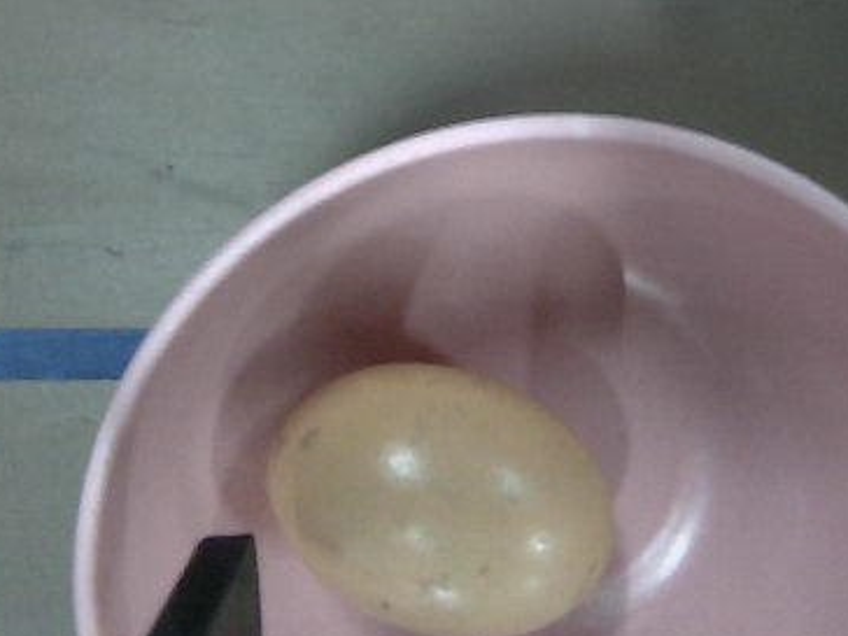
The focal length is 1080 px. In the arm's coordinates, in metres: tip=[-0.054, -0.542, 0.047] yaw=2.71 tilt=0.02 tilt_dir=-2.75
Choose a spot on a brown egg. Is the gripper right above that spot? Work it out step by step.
Brown egg: pixel (443, 504)
Where the gripper would land: (571, 514)
Error right in the image ≈ -0.020 m
Error up in the image ≈ 0.003 m
Image right, in the arm's axes = (cos(yaw), sin(yaw)) = (cos(2.71), sin(2.71)) = (-0.908, 0.418)
Image up, in the arm's axes = (-sin(yaw), cos(yaw)) = (-0.418, -0.908)
Move = error right · image right + error up · image up = -0.020 · (-0.908, 0.418) + 0.003 · (-0.418, -0.908) = (0.017, -0.011) m
Target = tip + move = (-0.054, -0.542) + (0.017, -0.011) = (-0.037, -0.553) m
Distance to move = √(0.017² + (-0.011)²) = 0.02025 m
Lined up (within 0.02 m)? 0.02025 ≥ 0.02, so no
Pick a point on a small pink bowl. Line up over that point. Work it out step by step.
Small pink bowl: pixel (839, 306)
Where the gripper would land: (571, 514)
Error right in the image ≈ 0.041 m
Error up in the image ≈ 0.036 m
Image right, in the arm's axes = (cos(yaw), sin(yaw)) = (cos(2.71), sin(2.71)) = (-0.908, 0.418)
Image up, in the arm's axes = (-sin(yaw), cos(yaw)) = (-0.418, -0.908)
Move = error right · image right + error up · image up = 0.041 · (-0.908, 0.418) + 0.036 · (-0.418, -0.908) = (-0.052, -0.016) m
Target = tip + move = (-0.054, -0.542) + (-0.052, -0.016) = (-0.106, -0.558) m
Distance to move = √((-0.052)² + (-0.016)²) = 0.054 m
Lined up already (within 0.02 m)? 0.054 ≥ 0.02, so no
